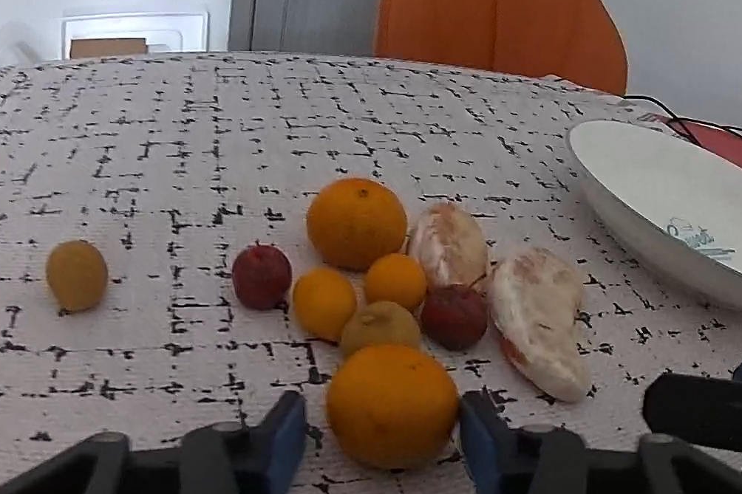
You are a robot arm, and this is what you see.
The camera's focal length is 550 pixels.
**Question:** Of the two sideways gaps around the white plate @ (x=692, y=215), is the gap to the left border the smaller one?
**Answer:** no

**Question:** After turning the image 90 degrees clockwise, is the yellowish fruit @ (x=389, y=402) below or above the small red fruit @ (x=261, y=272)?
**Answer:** below

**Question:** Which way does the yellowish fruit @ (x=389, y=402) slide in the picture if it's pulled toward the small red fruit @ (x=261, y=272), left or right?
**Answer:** left

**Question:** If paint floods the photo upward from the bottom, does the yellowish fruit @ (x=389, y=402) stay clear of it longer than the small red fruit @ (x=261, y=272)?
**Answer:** no

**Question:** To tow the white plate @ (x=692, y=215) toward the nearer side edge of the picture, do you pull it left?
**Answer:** no

